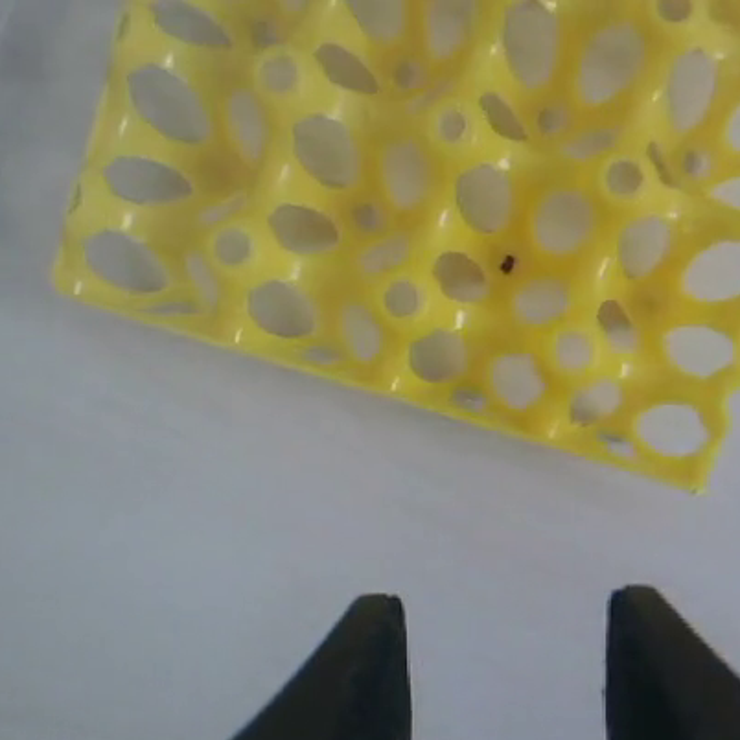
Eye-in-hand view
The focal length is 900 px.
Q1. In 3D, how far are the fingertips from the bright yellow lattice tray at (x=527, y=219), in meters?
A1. 0.190

